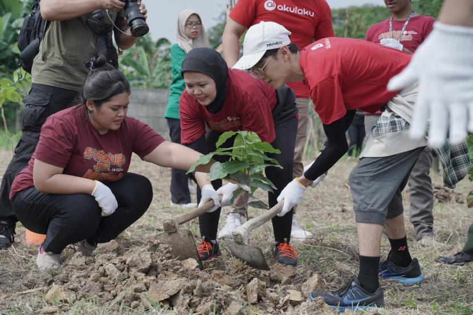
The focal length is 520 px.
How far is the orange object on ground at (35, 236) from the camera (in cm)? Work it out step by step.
Edges: (25, 232), (45, 239)
Actual size ≈ 13.1 cm
Size in pixels = sqrt((45 - 25)^2 + (239 - 232)^2) = 21 px
Distance = focal length * actual size / size in pixels = 520 * 13.1 / 21 = 324.4 cm
